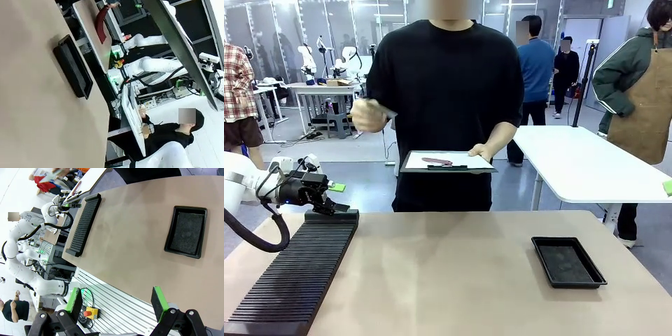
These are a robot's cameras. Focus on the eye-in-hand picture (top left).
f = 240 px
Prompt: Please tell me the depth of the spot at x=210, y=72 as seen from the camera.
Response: 0.85m

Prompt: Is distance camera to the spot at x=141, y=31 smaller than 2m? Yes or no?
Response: No

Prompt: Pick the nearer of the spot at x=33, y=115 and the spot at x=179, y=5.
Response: The spot at x=33, y=115

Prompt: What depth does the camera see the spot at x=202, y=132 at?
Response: 4.01m

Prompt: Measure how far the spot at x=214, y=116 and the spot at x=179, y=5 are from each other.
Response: 2.21m

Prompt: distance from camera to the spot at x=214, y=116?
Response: 4.20m

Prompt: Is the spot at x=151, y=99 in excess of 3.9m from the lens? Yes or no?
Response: Yes

